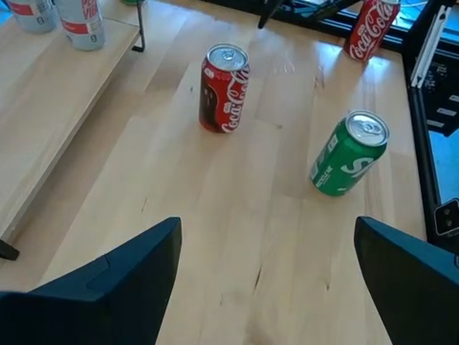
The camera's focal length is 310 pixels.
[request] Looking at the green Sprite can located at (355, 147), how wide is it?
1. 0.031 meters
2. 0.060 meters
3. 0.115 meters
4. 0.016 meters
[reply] 2. 0.060 meters
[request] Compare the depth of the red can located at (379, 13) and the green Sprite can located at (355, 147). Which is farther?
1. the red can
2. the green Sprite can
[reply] 1. the red can
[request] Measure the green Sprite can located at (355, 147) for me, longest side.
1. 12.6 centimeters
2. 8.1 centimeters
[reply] 1. 12.6 centimeters
